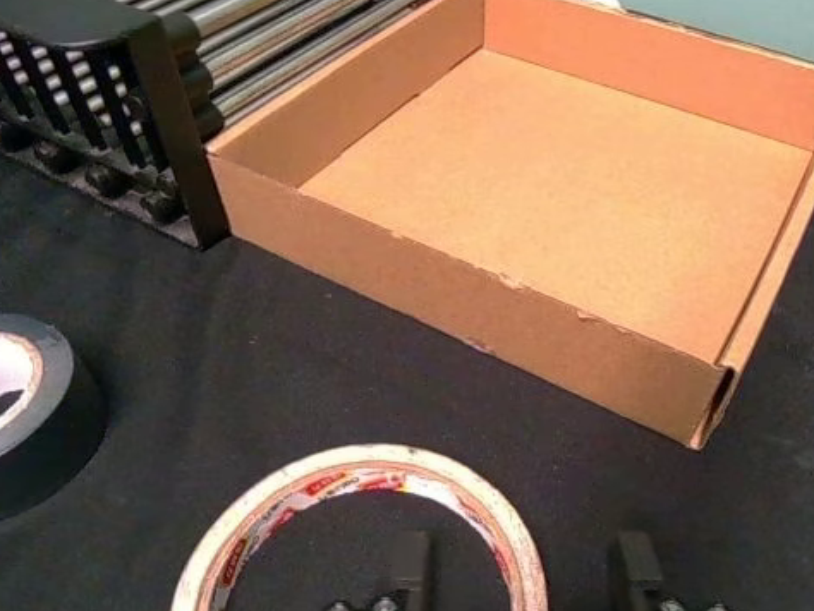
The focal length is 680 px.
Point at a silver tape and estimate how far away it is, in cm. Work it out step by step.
Pixel: (50, 450)
Opposite edges: (27, 316), (27, 510)
Apparent span = 510 - 316 = 194 px
Physical span ~ 5.8 cm
Depth = focal length * physical span / apparent span = 680 * 5.8 / 194 = 20.3 cm
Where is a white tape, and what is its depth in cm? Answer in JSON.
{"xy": [361, 464], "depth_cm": 19.5}
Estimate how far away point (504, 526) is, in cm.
18.3
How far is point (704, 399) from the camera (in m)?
0.192
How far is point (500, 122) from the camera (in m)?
0.328
